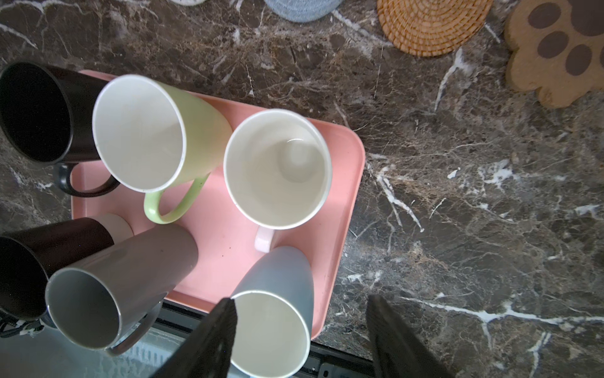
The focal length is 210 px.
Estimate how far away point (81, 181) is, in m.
0.30
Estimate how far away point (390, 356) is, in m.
0.07
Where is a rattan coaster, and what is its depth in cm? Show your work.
Pixel: (426, 28)
Endpoints: (382, 28), (480, 28)
Size in the image = 480 - 382 = 98 px
Actual size ≈ 9.2 cm
Depth = focal length · actual size / size in the image = 210 · 9.2 / 98 = 19.7 cm
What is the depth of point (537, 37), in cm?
19.8
